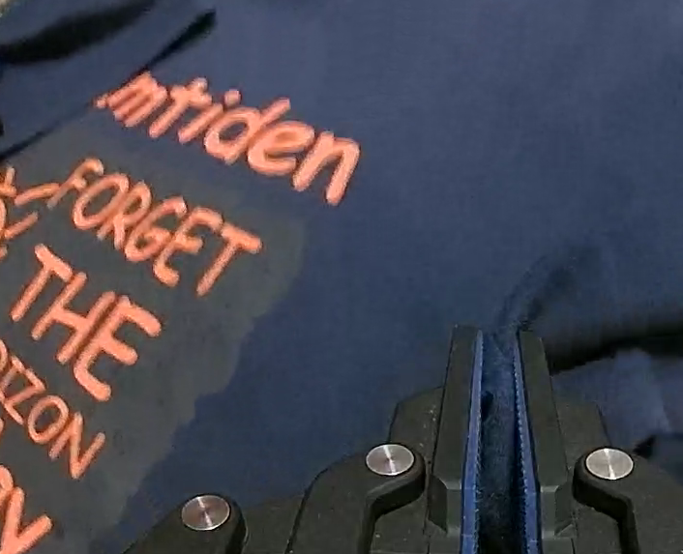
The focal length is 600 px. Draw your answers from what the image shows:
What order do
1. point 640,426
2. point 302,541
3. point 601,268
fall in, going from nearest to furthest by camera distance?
point 302,541
point 640,426
point 601,268

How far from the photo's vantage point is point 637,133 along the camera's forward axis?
169 mm

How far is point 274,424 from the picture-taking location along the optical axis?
0.149 metres

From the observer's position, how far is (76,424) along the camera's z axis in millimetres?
161

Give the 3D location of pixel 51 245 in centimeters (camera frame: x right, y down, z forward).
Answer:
(-11.0, -0.8, 20.5)

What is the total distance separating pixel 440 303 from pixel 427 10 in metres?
0.142

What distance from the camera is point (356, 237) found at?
17.6 cm

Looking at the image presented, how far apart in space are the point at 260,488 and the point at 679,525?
102 millimetres

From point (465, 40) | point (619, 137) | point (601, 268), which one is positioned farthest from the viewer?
point (465, 40)

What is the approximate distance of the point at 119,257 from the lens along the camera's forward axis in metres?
0.194

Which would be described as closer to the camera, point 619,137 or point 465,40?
point 619,137

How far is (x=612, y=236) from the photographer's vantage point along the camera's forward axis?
0.149m

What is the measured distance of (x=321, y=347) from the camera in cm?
15.9

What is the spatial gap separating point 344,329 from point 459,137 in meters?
0.076

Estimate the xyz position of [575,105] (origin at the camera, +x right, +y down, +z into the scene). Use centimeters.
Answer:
(7.7, -5.7, 18.3)

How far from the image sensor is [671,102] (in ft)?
0.562

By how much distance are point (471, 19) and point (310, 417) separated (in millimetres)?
169

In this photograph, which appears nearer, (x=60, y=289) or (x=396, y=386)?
(x=396, y=386)

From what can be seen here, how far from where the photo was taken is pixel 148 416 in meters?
0.159

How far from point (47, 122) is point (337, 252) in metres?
0.170

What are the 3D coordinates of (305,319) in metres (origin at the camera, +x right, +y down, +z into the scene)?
(-0.010, 0.012, 0.165)

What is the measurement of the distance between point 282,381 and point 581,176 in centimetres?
10.6

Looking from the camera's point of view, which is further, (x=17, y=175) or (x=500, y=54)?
(x=17, y=175)
